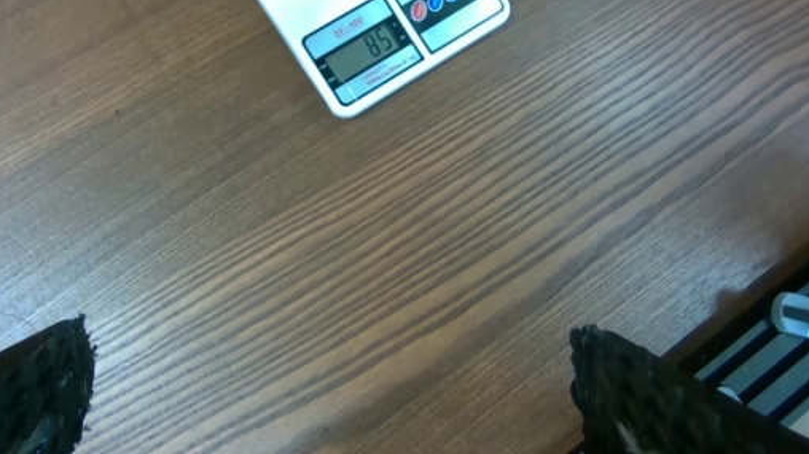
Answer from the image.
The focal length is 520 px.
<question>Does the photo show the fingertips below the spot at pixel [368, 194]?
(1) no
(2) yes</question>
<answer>2</answer>
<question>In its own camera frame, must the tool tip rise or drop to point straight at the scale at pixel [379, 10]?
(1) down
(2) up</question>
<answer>2</answer>
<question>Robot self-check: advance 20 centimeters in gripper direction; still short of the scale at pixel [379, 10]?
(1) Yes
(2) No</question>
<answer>1</answer>
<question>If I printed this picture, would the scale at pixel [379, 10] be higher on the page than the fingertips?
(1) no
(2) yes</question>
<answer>2</answer>
